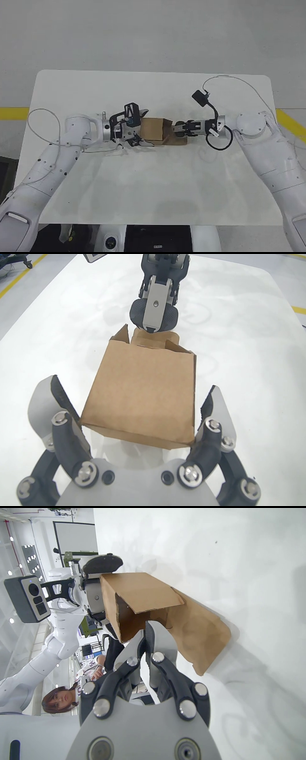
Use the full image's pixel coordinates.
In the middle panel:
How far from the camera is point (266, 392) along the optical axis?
0.699 ft

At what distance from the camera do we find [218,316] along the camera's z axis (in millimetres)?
288

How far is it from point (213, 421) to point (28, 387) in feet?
0.770

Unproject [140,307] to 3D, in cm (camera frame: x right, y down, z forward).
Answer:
(-1.5, -8.8, 16.6)

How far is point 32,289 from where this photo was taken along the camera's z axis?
51.60 inches

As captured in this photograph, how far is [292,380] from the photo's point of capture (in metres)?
0.229

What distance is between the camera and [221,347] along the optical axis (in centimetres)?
25.0

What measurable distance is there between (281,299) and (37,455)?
0.579 m

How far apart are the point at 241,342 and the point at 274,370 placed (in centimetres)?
6.9

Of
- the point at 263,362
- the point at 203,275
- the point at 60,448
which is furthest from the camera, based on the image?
the point at 203,275

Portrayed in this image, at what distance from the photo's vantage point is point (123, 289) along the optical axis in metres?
0.306

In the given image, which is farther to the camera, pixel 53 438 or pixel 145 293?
pixel 145 293

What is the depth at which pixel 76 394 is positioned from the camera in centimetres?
18.2

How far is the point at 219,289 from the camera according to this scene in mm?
338

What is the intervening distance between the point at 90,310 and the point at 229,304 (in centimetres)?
30.2

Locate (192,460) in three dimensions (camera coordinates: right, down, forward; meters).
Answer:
(0.020, 0.040, 0.069)

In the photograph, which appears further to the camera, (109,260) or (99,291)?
(109,260)
